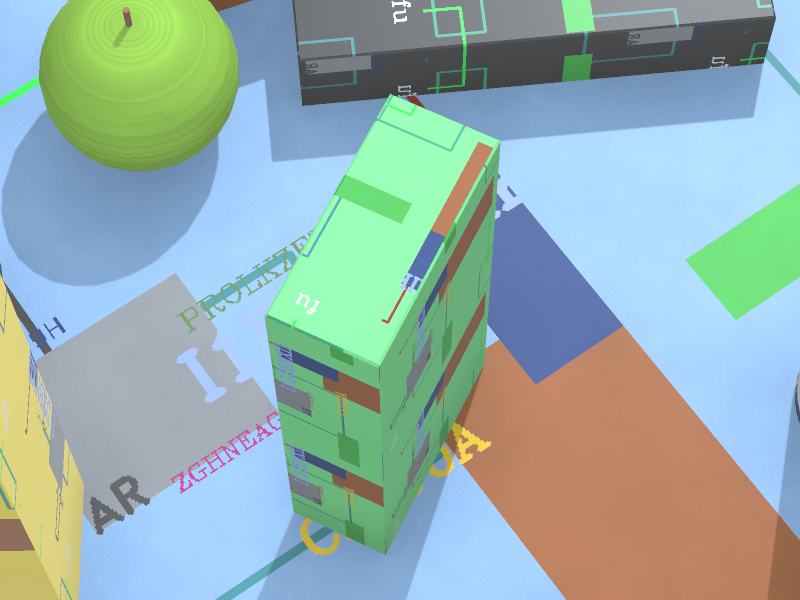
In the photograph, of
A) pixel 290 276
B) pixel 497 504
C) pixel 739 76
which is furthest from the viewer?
pixel 739 76

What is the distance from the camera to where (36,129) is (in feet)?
2.934

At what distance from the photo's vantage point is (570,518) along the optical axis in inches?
32.50

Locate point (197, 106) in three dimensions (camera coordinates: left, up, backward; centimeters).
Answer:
(7.6, 7.2, -84.0)

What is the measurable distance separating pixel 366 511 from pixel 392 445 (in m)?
0.056

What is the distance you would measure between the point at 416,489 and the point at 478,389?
0.161ft

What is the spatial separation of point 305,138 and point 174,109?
0.243ft

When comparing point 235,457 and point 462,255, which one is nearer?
point 462,255

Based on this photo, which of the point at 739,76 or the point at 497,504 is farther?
the point at 739,76

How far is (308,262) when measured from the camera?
0.672 metres

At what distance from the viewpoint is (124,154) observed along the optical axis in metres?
0.845

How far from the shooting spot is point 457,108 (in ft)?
2.944

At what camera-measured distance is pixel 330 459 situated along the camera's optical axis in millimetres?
753

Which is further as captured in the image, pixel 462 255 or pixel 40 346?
pixel 40 346

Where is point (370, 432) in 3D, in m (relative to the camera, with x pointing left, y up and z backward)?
(0.009, -0.042, -0.711)

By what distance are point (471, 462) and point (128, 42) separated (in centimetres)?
20.1

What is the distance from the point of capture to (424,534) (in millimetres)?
823

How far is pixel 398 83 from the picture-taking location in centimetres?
88.9

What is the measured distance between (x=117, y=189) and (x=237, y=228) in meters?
0.051

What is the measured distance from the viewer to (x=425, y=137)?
69.0cm

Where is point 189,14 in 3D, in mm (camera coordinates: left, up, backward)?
(79, 107, -841)

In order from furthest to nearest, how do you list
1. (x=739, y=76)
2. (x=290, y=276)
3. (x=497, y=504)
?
(x=739, y=76), (x=497, y=504), (x=290, y=276)

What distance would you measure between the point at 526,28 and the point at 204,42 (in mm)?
126
